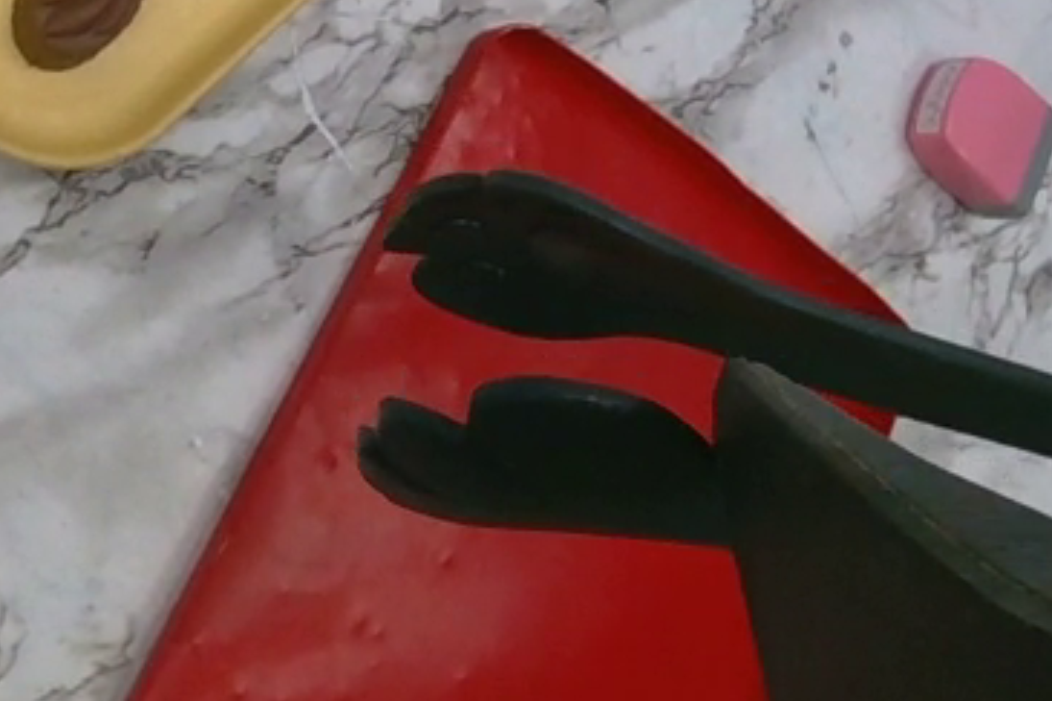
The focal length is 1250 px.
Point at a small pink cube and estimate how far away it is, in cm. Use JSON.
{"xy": [981, 134], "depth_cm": 42.9}
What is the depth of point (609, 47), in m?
0.377
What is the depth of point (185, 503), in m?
0.317
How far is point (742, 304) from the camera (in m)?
0.164
